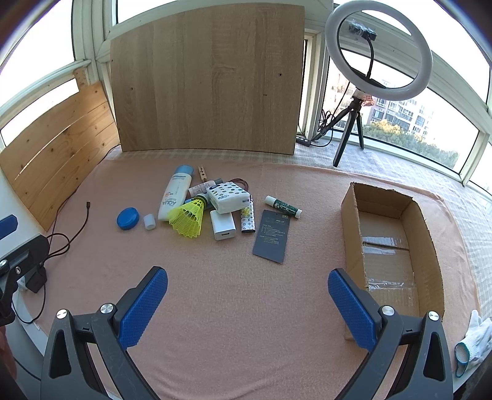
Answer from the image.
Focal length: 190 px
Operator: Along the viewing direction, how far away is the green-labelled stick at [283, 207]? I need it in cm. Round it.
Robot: approximately 33 centimetres
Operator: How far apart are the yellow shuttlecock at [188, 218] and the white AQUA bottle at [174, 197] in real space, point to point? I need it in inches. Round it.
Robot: approximately 3 inches
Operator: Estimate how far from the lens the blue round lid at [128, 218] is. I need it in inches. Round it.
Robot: approximately 13 inches
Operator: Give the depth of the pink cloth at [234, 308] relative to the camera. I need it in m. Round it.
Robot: approximately 0.23 metres
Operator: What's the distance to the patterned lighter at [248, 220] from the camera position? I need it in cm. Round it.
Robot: approximately 32 centimetres
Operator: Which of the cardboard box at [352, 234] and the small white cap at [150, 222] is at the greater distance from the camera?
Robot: the small white cap
